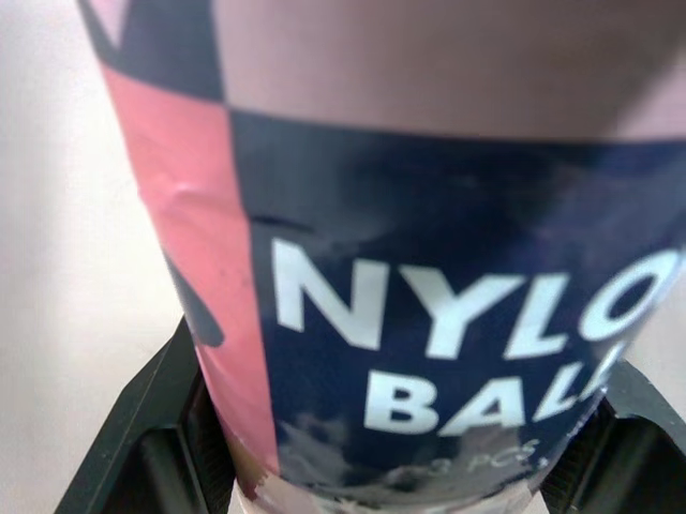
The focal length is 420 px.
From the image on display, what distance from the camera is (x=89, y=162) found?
0.13 meters

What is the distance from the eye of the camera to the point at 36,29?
13.7 centimetres

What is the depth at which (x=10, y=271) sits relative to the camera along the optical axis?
0.12 m

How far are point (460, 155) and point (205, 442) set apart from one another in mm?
56

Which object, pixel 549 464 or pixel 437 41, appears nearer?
pixel 437 41

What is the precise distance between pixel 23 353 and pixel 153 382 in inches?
2.86

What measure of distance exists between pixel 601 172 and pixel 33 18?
0.18 m

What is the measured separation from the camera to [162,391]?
0.06 m

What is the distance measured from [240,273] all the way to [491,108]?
1.15 inches

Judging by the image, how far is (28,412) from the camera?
0.11 meters

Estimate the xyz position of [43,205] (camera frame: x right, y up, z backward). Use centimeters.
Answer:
(-8.9, 1.5, -12.3)

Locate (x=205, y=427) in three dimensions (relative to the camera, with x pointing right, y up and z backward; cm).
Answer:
(-2.1, -2.6, -6.3)

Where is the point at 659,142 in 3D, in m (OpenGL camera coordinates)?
(0.027, 0.010, -0.036)

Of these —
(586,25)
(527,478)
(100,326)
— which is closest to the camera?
(586,25)

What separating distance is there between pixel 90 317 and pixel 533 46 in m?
0.12

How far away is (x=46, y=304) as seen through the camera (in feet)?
0.38

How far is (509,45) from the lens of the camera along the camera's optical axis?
0.03 meters

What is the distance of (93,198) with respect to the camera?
0.411 ft

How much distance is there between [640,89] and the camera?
3.4 cm

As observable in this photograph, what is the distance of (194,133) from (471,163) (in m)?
0.03

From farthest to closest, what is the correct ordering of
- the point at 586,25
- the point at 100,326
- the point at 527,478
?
the point at 100,326 → the point at 527,478 → the point at 586,25

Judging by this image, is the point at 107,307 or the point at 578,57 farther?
the point at 107,307

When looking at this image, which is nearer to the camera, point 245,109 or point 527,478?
point 245,109
